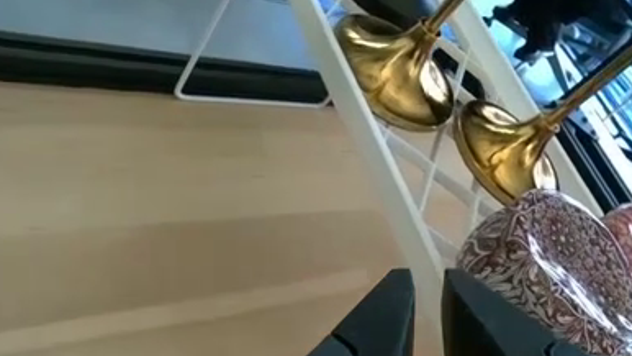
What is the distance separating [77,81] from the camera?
34.4 centimetres

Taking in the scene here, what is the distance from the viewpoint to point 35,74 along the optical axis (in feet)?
1.083

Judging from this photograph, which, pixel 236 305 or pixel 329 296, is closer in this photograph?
pixel 236 305

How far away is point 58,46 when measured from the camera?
1.100 feet

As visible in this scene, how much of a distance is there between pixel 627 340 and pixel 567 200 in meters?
0.051

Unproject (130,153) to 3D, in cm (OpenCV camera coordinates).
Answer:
(-11.1, -1.4, 33.7)

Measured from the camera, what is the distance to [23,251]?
0.899 feet

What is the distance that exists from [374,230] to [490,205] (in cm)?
17.2

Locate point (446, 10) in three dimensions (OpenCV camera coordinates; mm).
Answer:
(54, -69, 217)

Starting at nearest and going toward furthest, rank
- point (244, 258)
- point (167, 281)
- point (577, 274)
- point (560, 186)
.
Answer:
point (577, 274) < point (560, 186) < point (167, 281) < point (244, 258)

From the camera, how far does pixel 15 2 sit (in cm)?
143.1

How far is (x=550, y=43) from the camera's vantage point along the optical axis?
2627mm

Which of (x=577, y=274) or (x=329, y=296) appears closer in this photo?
(x=577, y=274)

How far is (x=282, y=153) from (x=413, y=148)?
188mm

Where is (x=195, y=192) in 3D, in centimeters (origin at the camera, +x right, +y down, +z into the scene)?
(-7.4, 1.0, 34.3)

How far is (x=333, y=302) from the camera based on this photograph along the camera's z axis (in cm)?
34.4

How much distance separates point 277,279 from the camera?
13.13 inches

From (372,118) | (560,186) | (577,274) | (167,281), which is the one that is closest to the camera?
(577,274)

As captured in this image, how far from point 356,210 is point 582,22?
2433 millimetres

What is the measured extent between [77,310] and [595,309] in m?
0.234

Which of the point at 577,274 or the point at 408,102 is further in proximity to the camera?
the point at 408,102

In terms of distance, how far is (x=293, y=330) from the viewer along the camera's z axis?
318 millimetres

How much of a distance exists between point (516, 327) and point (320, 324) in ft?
0.875
